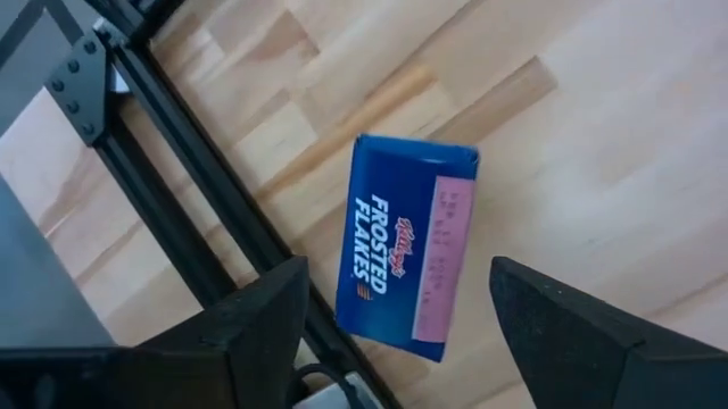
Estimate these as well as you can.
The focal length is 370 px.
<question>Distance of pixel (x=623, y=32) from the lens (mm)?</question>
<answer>Its depth is about 208 mm.</answer>
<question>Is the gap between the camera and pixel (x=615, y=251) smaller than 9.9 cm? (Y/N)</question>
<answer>N</answer>
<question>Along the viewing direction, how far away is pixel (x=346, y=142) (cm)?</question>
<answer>It's 25.5 cm away.</answer>
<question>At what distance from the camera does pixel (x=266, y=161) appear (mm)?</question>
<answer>It's 272 mm away.</answer>
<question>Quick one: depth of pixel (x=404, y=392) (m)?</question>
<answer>Pixel (x=404, y=392) sits about 0.267 m away.</answer>
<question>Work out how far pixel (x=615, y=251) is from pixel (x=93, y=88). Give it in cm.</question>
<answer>38.2 cm</answer>
